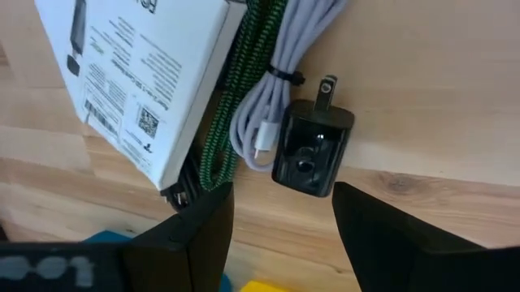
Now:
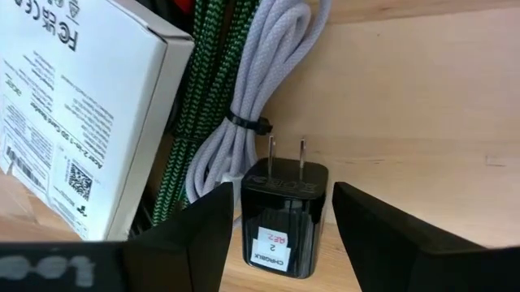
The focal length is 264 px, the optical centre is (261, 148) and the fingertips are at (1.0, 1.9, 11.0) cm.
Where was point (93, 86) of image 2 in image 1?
[166, 42]
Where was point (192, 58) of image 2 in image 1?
[243, 22]
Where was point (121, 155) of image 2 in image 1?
[185, 98]
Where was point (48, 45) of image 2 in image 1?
[131, 10]
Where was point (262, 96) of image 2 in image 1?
[298, 51]
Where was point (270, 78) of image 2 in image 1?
[305, 36]
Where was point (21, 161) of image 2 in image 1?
[97, 110]
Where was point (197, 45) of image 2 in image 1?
[247, 9]
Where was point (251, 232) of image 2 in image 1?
[283, 157]
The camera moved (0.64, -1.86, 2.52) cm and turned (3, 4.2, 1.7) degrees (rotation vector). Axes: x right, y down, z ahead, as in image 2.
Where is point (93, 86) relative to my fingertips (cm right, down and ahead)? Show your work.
Match in image 1: (166, 42)
Lens distortion: small
Corrected for the turn = (166, 42) rotated by (-3, -4.2, -1.7) degrees = (143, 58)
Disparity in x = 143 - 93 = 50 px
Pixels from centre = 143 - 261 = -118 px
Depth = (focal length * move right - pixels from centre * move ahead) / disparity = (264 * 0.64 - (-118) * 2.52) / 50 = (168.96 - (-297.36)) / 50 = 466.32 / 50 = 9.3 cm
Right of the camera = (x - centre x) * depth / focal length = (93 - 261) * 9.3 / 264 = -5.9 cm
Down from the camera = (y - centre y) * depth / focal length = (86 - 148) * 9.3 / 264 = -2.2 cm
From the fingertips = (right, down, depth) - fingertips = (-5.9, -2.2, 9.3) - (1.0, 1.9, 11.0) = (-6.9, -4.1, -1.7) cm
Between the fingers? no
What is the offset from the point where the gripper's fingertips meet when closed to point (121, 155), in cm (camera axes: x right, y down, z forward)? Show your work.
Match in image 1: (185, 98)
Lens distortion: small
Corrected for the turn = (185, 98) rotated by (-3, -4.2, -1.7) degrees = (163, 114)
Disparity in x = 163 - 121 = 42 px
Pixels from centre = 163 - 261 = -98 px
Depth = (focal length * move right - pixels from centre * move ahead) / disparity = (264 * 0.64 - (-98) * 2.52) / 42 = (168.96 - (-246.96)) / 42 = 415.92 / 42 = 9.9 cm
Right of the camera = (x - centre x) * depth / focal length = (121 - 261) * 9.9 / 264 = -5.2 cm
Down from the camera = (y - centre y) * depth / focal length = (155 - 148) * 9.9 / 264 = 0.3 cm
From the fingertips = (right, down, depth) - fingertips = (-5.2, 0.3, 9.9) - (1.0, 1.9, 11.0) = (-6.2, -1.6, -1.1) cm
Between the fingers? no
